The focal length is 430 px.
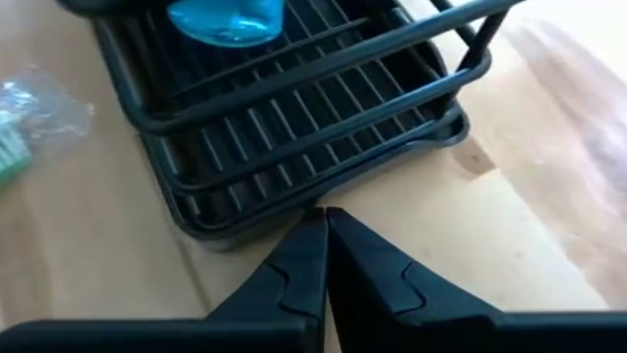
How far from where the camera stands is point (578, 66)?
137 mm

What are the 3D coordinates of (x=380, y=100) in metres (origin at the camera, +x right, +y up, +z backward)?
(0.018, 0.021, -0.120)

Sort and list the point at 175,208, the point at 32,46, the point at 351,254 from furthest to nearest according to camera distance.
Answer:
the point at 32,46, the point at 175,208, the point at 351,254

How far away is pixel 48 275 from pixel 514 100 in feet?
0.451

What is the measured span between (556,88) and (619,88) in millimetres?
20

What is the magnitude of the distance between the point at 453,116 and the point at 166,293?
8.8cm

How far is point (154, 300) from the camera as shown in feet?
0.336

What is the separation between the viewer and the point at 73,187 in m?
0.111

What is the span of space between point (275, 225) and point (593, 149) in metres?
0.093

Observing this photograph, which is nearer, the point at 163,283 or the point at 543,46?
the point at 163,283

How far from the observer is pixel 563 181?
12.1 centimetres

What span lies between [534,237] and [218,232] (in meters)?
0.081

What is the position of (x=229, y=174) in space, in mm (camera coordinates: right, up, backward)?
(-19, 1, -97)

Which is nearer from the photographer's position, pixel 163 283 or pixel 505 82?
pixel 163 283

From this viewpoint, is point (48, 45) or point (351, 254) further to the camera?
point (48, 45)

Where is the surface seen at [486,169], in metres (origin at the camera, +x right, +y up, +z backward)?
(0.048, 0.002, -0.121)

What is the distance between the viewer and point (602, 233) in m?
0.115

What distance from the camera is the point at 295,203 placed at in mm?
106

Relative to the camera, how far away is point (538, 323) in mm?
37

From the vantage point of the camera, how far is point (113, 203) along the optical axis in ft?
0.363

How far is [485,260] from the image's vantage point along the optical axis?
0.111 m

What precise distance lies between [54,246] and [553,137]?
139 mm

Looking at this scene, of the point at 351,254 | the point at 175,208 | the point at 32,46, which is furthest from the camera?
the point at 32,46
